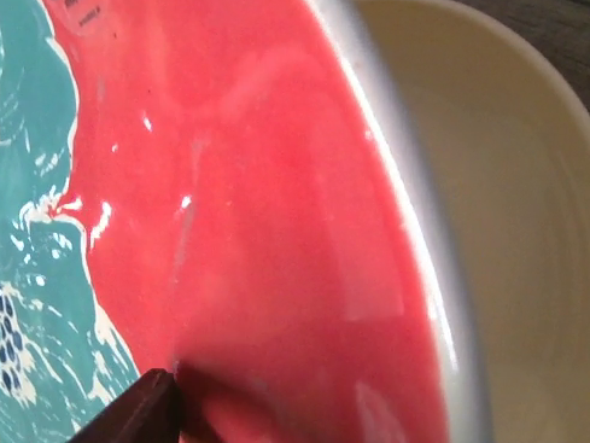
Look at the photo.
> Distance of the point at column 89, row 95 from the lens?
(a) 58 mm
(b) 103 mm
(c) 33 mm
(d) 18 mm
(b) 103 mm
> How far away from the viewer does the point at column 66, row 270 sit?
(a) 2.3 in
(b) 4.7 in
(b) 4.7 in
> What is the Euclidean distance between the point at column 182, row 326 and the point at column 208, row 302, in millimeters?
10 mm.
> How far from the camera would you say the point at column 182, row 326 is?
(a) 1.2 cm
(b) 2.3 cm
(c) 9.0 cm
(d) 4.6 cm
(c) 9.0 cm
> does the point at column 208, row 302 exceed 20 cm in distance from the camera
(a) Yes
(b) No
(b) No
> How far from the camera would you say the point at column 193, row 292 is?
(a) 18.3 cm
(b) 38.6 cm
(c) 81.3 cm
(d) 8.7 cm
(d) 8.7 cm
